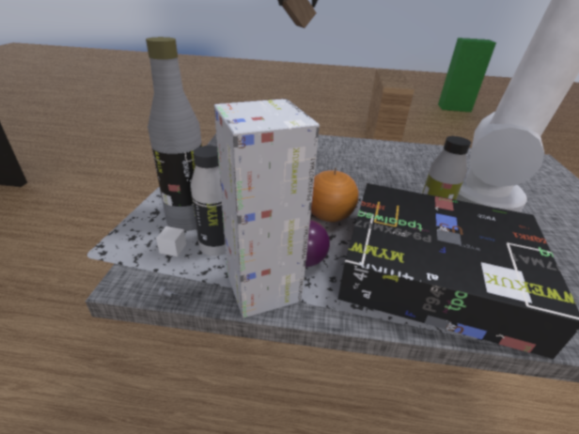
Prompt: Compare the depth of the box seen at (x=459, y=270) and the block seen at (x=298, y=7); which is closer to the camera?
(1) the box (2) the block
Response: 1

Prompt: Please report the distance between the lens and the point at (x=337, y=259).
(1) 82.0cm (2) 43.2cm
Response: 2

Prompt: what is distance of the bottle seen at (x=172, y=133) to the camera
(1) 72.3cm (2) 38.4cm (3) 10.8cm (4) 20.4cm
Response: 2

Prompt: Less than 20cm from the camera: is that where the point at (x=314, y=247) is?
(1) Yes (2) No
Response: 2

